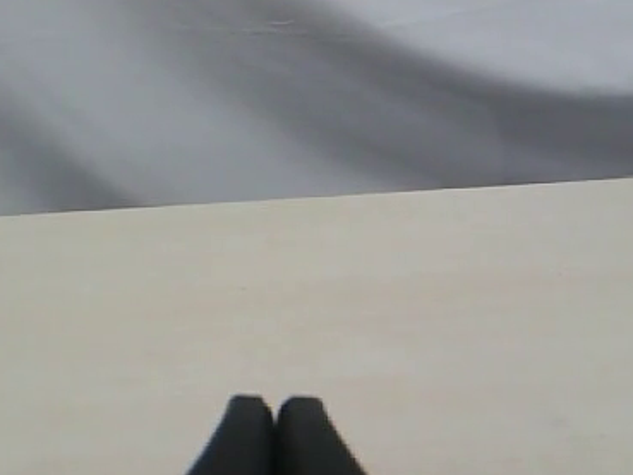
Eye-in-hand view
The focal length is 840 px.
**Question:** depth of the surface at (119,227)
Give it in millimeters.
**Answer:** Roughly 679 mm from the viewpoint.

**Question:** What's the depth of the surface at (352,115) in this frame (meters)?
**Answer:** The camera is 0.794 m from the surface at (352,115).

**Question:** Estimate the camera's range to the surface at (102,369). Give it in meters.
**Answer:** It's 0.495 m away.

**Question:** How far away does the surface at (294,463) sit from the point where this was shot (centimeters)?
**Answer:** Estimated at 9.5 cm.

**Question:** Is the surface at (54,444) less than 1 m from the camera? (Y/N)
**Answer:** Y

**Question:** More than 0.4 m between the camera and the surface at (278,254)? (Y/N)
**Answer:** Y

